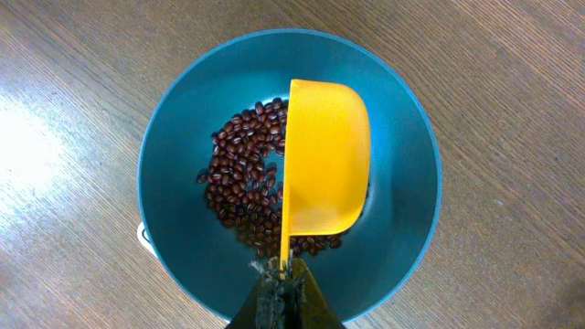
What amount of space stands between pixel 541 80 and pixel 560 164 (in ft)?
0.241

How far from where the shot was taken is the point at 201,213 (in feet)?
0.675

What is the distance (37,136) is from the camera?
280mm

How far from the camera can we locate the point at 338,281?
19.5cm

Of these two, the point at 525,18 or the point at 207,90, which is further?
the point at 525,18

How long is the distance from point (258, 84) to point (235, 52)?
0.130 feet

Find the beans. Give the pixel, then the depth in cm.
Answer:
(239,186), 22.2 cm

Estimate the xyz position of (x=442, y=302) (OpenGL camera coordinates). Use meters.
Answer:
(0.133, -0.121, -0.257)

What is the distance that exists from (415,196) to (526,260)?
162 mm

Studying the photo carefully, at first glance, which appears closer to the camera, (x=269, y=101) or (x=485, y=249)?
(x=269, y=101)

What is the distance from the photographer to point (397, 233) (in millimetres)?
188

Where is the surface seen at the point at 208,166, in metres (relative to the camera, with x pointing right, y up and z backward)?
(-0.060, -0.002, -0.219)

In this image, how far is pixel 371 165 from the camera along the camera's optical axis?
22.0 cm

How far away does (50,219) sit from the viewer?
0.280 m

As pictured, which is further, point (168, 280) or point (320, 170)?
point (168, 280)

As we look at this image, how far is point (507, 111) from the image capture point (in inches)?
9.95

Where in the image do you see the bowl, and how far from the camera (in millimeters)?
(174, 156), 188 millimeters

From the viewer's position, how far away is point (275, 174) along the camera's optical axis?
0.736 feet

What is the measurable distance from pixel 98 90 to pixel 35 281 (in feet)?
0.630

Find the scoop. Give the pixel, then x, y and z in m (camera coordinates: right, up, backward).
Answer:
(325, 169), at (0.012, -0.002, -0.103)
